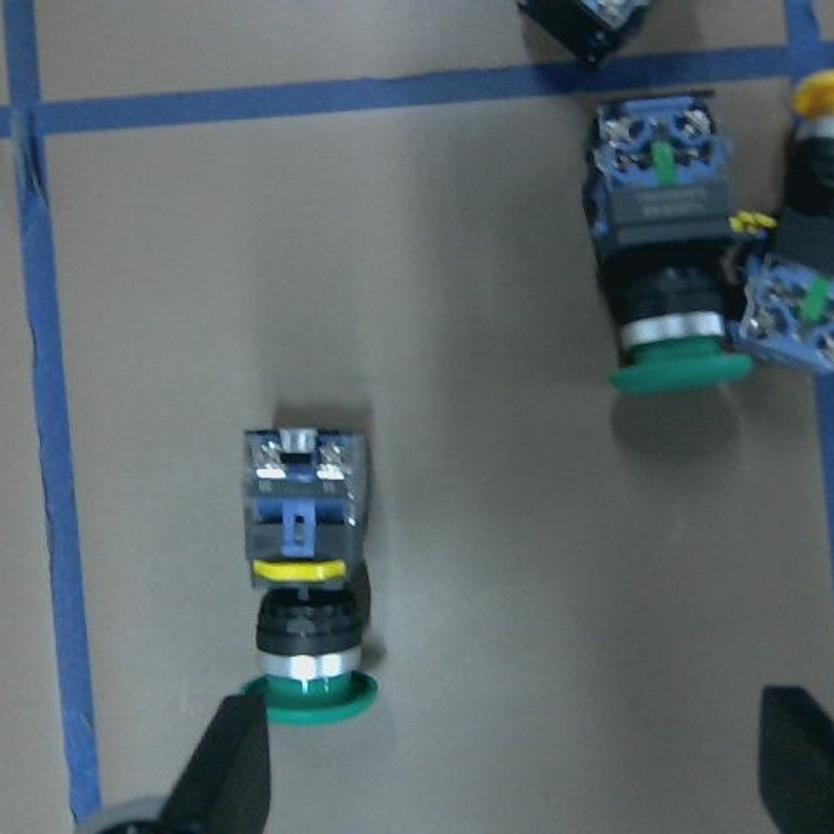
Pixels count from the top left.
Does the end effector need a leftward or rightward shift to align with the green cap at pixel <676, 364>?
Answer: right
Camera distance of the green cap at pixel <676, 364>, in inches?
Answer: around 8.8 inches
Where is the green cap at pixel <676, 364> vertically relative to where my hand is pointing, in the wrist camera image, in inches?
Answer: 2.6 inches up
